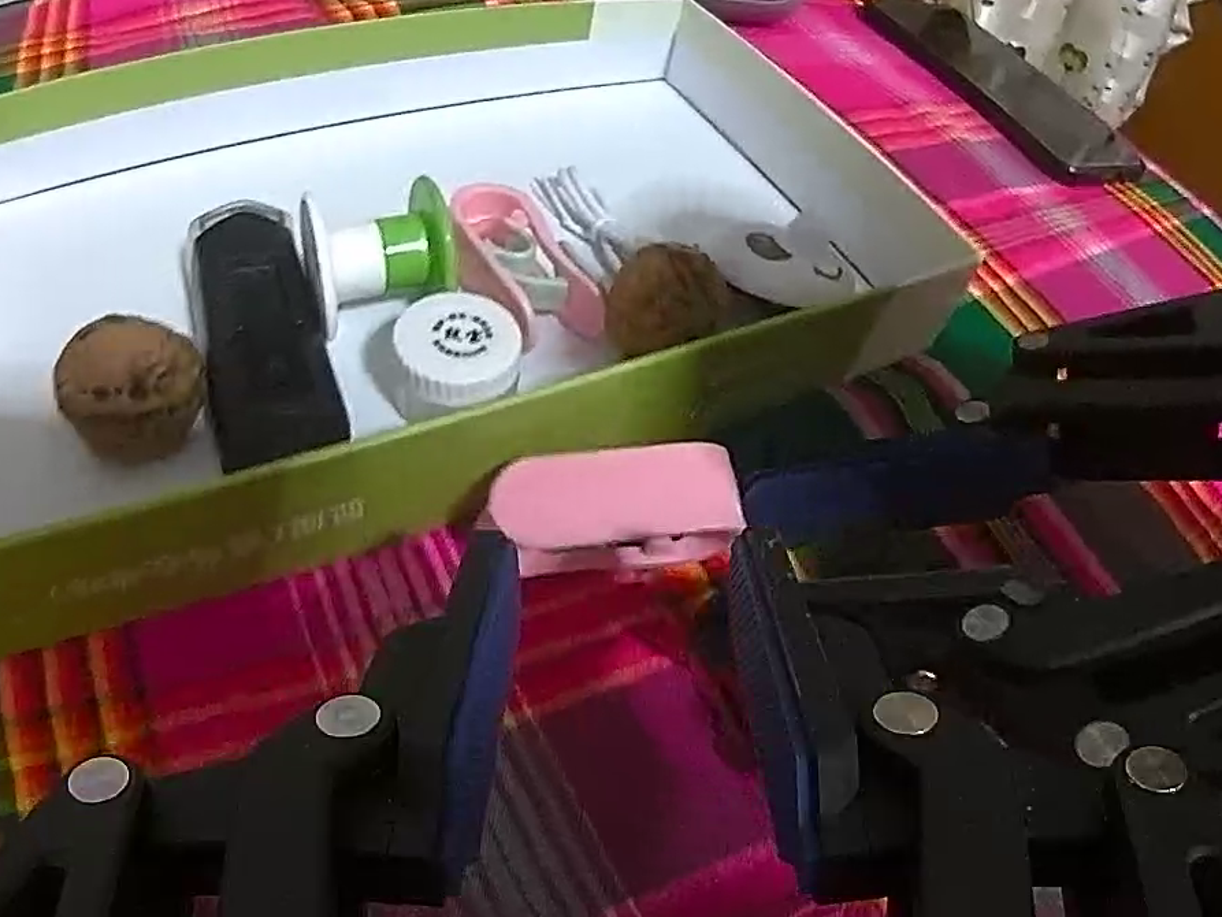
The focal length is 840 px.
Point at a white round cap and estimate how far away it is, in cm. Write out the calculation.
Pixel: (456, 344)
Edges: (395, 357), (523, 350)
Size in the image = sqrt((523 - 395)^2 + (357 - 350)^2) = 128 px
Physical size ≈ 2.6 cm
Depth = focal length * physical size / size in the image = 840 * 2.6 / 128 = 17.1 cm
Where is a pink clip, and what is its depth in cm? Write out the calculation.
Pixel: (631, 505)
Edges: (490, 523), (740, 499)
Size in the image = sqrt((740 - 490)^2 + (523 - 499)^2) = 251 px
Physical size ≈ 4.5 cm
Depth = focal length * physical size / size in the image = 840 * 4.5 / 251 = 15.1 cm
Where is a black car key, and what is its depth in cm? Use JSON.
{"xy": [259, 319], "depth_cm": 16.1}
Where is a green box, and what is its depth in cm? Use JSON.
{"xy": [91, 147], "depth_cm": 20.3}
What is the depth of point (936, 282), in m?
0.20
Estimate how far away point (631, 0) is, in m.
0.27
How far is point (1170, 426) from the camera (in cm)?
13.5
